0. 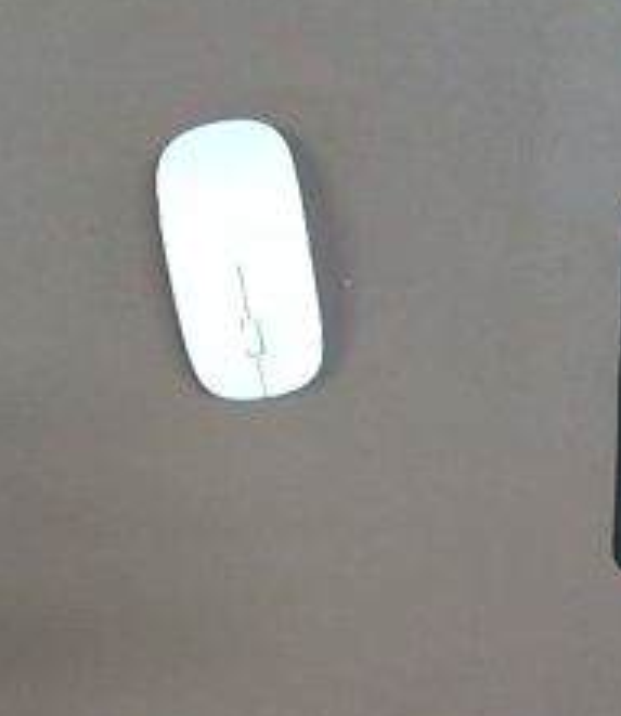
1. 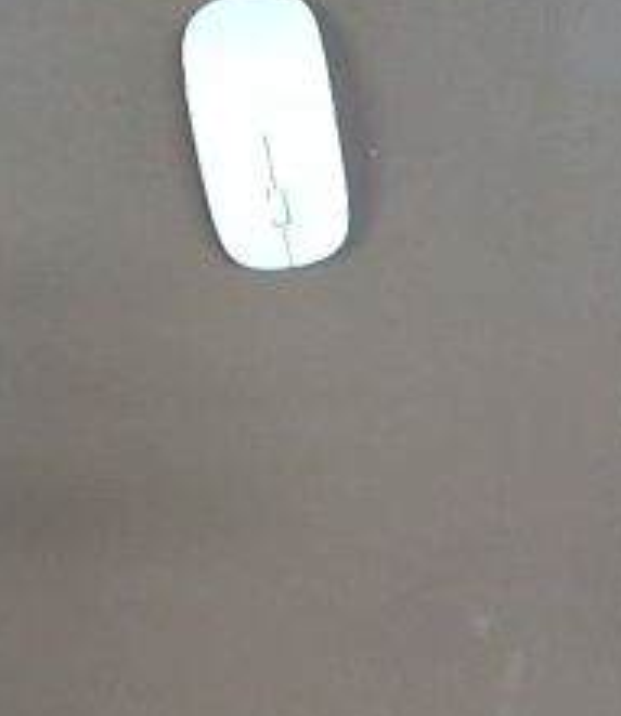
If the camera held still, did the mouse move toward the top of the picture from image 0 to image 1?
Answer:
yes
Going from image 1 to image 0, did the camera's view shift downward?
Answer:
no
